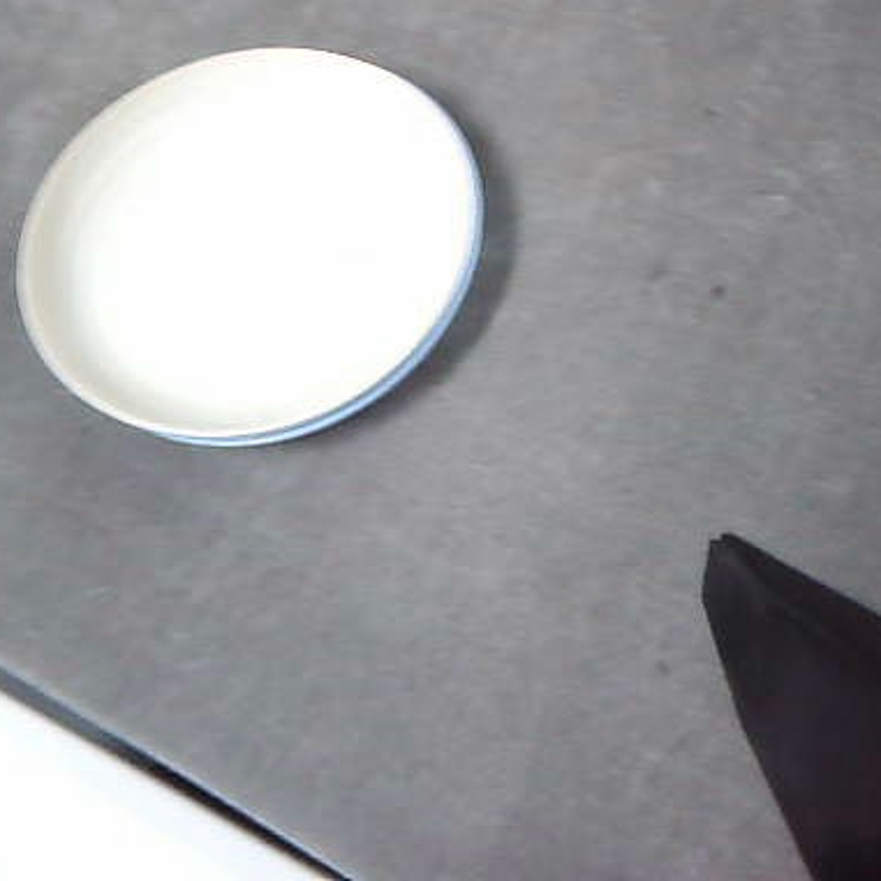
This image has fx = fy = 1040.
Q: In a straight line, how far is the white plate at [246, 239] from the fingertips, in centimeters?
A: Approximately 36.7 centimeters.
